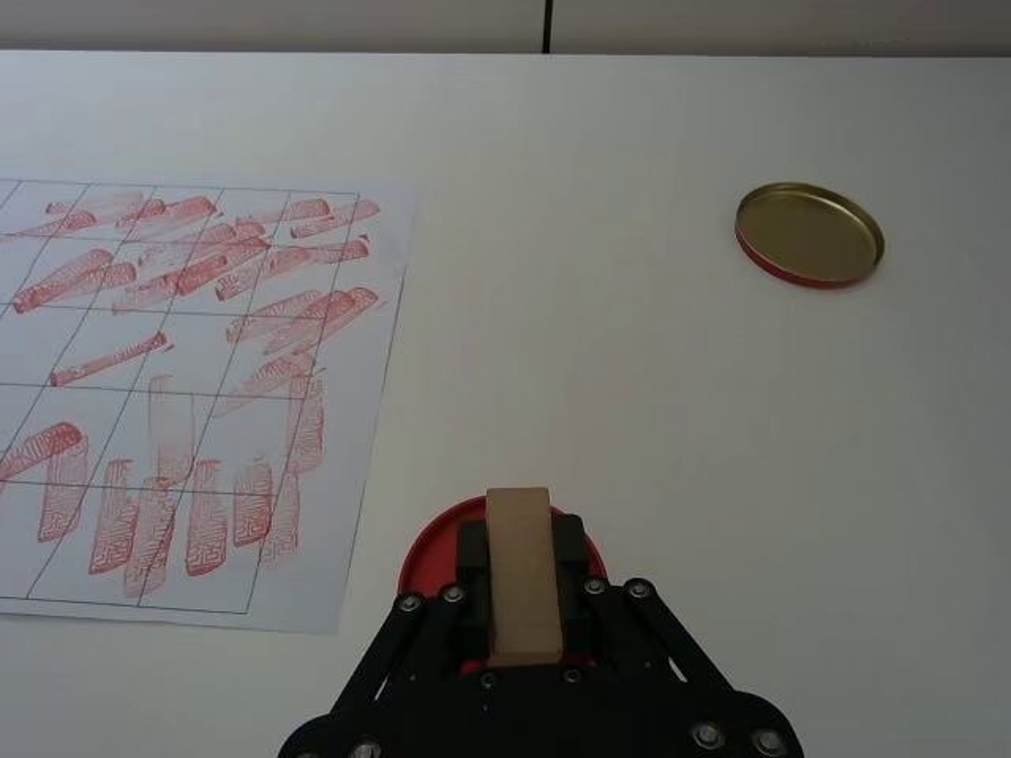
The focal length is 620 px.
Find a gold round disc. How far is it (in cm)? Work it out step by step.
Position in the image: (809, 236)
Endpoints: (736, 212), (880, 259)
Apparent size = √((880 - 736)² + (259 - 212)²) = 151 px
True size ≈ 7.2 cm
Distance from the camera = focal length · true size / apparent size = 620 · 7.2 / 151 = 29.6 cm
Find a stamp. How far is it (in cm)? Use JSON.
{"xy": [522, 607], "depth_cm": 14.8}
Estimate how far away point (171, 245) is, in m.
0.28
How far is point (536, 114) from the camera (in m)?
0.35
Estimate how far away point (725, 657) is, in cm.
19.7
